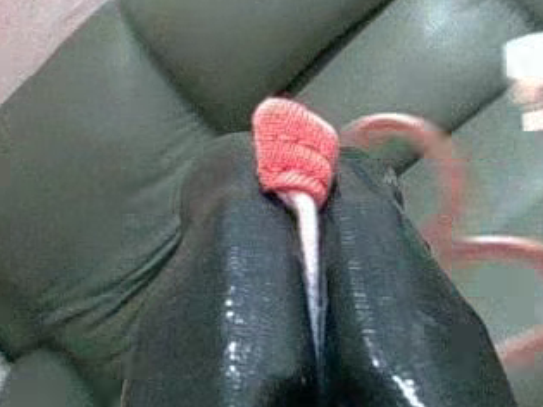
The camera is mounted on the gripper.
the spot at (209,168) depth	8.1 cm
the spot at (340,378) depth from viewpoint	6.4 cm
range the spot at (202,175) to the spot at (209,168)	0.1 cm
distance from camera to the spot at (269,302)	6.4 cm
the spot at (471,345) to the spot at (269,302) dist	1.8 cm
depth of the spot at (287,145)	8.0 cm
